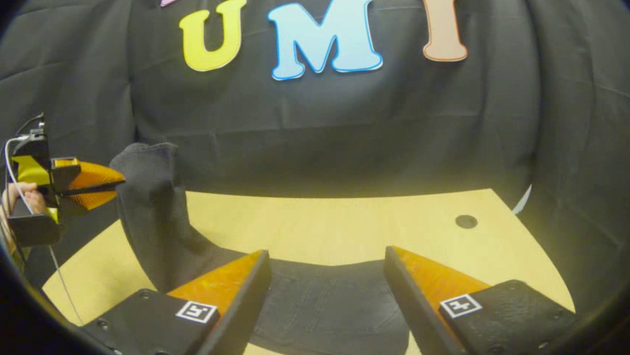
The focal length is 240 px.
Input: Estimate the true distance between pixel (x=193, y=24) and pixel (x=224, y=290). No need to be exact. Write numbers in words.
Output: Forty-five inches
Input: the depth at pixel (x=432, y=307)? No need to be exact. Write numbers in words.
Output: Three inches
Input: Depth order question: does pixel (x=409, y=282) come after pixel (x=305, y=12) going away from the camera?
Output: No
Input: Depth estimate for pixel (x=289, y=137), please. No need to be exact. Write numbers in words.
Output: Thirty inches
